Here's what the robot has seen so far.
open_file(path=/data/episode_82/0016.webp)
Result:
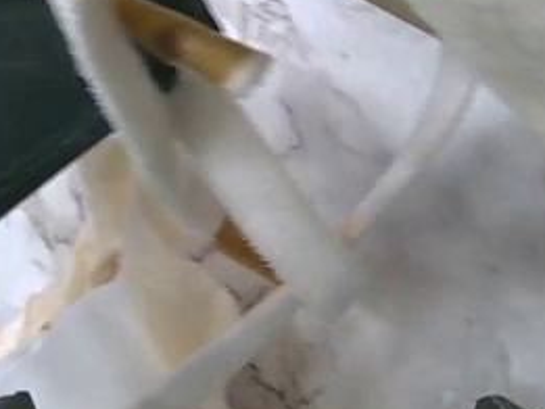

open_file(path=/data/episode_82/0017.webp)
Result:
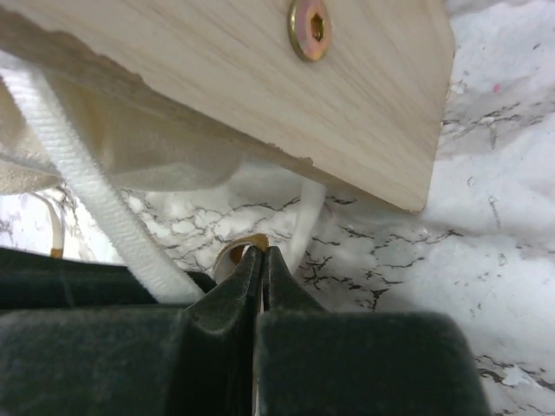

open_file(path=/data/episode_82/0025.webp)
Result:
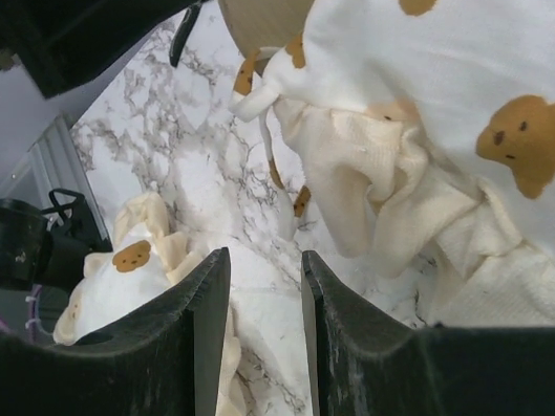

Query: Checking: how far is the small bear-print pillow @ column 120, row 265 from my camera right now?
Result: approximately 40.1 cm
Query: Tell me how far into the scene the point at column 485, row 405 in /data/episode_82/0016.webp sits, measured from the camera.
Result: approximately 13.8 cm
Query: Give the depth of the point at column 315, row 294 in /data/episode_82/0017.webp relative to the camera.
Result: approximately 16.3 cm
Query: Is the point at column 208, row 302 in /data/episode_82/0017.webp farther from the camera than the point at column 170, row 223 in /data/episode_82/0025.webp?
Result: no
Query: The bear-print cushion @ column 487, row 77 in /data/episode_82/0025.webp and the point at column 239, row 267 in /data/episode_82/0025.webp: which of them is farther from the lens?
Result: the point at column 239, row 267 in /data/episode_82/0025.webp
